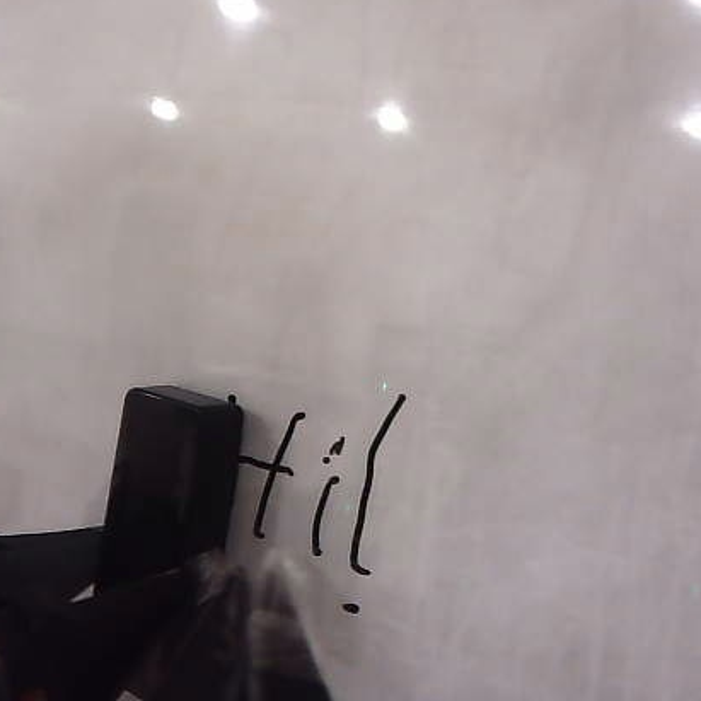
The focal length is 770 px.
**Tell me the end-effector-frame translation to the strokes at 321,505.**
Move the gripper 0.012 metres right, 0.128 metres down and 0.173 metres forward.

